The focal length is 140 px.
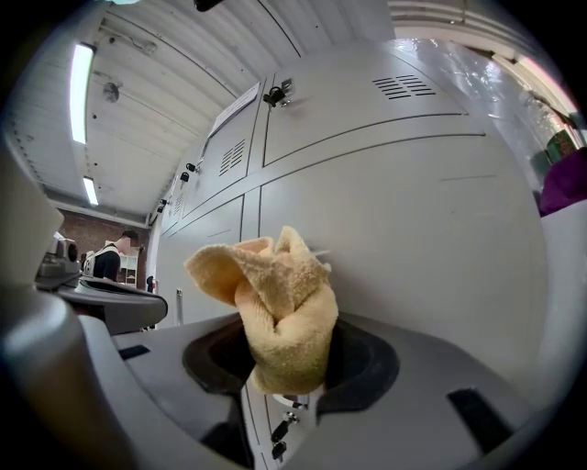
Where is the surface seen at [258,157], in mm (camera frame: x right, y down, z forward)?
(-51, -118, 180)

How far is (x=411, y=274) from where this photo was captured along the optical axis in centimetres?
7.6

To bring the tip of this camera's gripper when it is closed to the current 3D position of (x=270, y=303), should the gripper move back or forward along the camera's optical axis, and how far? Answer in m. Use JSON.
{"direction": "back", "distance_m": 0.041}

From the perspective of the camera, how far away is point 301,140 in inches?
5.75

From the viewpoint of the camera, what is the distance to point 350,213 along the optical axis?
105mm

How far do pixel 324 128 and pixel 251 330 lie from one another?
196 mm

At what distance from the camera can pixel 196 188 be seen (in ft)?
0.938

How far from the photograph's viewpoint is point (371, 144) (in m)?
0.104

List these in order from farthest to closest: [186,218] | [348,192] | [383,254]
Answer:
[186,218]
[348,192]
[383,254]

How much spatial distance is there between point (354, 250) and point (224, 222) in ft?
0.572

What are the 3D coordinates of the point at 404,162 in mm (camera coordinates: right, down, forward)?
(91, -64, 88)

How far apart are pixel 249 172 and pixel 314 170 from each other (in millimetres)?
102

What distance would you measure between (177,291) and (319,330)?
13.62 inches

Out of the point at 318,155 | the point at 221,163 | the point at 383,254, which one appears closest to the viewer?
the point at 383,254

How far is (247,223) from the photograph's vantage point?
0.532 feet

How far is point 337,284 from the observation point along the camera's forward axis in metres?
0.101

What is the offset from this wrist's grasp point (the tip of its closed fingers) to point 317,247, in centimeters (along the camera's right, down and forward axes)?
(2.7, -4.6, 0.7)

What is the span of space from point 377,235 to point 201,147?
1.832 feet

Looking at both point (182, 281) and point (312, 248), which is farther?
point (182, 281)

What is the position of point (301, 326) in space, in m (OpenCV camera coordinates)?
(0.004, 0.042, 0.060)

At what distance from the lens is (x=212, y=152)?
29.1 centimetres

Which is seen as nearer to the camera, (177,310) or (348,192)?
(348,192)

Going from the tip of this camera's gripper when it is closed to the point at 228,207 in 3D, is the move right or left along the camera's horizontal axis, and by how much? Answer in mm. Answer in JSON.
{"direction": "left", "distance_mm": 88}

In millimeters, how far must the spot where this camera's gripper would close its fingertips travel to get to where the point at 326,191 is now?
103

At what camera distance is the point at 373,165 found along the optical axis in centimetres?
10.1

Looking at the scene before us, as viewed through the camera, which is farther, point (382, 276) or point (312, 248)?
point (312, 248)

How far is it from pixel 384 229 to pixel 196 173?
17.39 inches
